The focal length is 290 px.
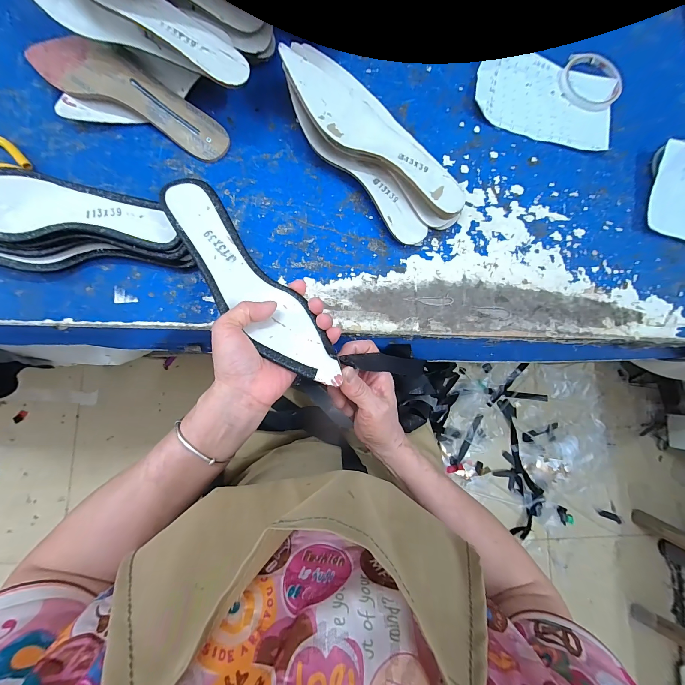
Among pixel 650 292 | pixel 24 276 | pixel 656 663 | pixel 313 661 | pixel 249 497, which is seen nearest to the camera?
pixel 313 661

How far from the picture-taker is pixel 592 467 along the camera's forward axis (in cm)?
102.3

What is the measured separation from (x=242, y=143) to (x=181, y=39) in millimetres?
100

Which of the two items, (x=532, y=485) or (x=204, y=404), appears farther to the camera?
(x=532, y=485)

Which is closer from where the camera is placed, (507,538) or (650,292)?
(507,538)

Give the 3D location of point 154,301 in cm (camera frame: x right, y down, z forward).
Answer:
(-22.0, -4.7, 33.6)

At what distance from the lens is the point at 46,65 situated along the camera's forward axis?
33.7 centimetres

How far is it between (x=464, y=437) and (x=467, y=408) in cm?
9.7

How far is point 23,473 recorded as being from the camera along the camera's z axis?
0.883 meters

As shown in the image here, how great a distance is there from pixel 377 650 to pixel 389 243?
0.364m

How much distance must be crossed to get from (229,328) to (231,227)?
0.114m

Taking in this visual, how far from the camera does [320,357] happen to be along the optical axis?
0.275 m

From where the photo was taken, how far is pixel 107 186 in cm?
35.0

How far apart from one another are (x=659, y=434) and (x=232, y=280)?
1500 mm

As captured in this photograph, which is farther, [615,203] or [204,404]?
[615,203]

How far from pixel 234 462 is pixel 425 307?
1.078ft

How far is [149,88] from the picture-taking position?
34.2 centimetres

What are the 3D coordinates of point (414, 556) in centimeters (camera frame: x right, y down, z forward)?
(5.0, 15.0, 20.2)

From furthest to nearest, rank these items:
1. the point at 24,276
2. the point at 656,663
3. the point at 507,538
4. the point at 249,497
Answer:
the point at 656,663, the point at 24,276, the point at 507,538, the point at 249,497

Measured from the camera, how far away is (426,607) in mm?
172

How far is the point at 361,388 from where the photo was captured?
281 mm

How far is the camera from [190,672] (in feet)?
0.455

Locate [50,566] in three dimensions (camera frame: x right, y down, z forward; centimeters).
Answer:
(-22.8, 17.5, 22.5)
